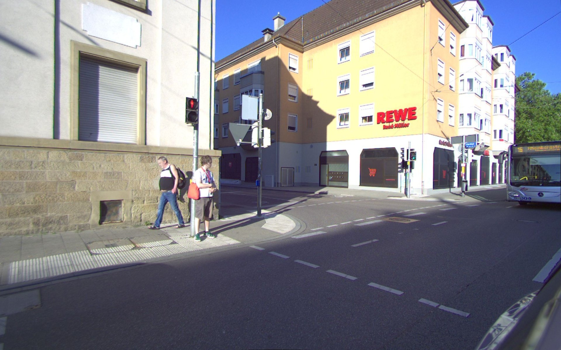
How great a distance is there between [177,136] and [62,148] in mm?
2595

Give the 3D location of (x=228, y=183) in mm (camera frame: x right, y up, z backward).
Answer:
(-5373, -1224, -32041)

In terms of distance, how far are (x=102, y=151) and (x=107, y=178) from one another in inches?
23.9

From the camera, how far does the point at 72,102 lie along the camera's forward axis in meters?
6.38

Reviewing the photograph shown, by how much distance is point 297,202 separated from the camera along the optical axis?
560 inches

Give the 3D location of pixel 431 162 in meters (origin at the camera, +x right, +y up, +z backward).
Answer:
(10.77, 0.61, -20.14)

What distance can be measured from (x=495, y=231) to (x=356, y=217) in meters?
3.66

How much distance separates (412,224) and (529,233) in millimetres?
2606

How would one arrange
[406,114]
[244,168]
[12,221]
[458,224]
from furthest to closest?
[244,168], [406,114], [458,224], [12,221]

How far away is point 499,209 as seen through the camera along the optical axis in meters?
11.8

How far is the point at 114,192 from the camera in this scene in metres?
6.86

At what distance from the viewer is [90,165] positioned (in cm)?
654

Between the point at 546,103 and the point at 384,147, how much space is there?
144ft

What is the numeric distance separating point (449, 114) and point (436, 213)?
1518cm

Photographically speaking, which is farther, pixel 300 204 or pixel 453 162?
pixel 453 162

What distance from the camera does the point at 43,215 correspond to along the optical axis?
6.00 metres

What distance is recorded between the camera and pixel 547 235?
6.89 meters

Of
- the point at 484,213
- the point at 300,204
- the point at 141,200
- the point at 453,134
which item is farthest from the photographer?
the point at 453,134

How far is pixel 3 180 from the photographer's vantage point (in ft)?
18.3

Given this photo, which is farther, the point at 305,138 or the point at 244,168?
the point at 244,168

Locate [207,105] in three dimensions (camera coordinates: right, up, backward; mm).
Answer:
(-2039, 1901, -8584)

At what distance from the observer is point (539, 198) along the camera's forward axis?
12.8 metres
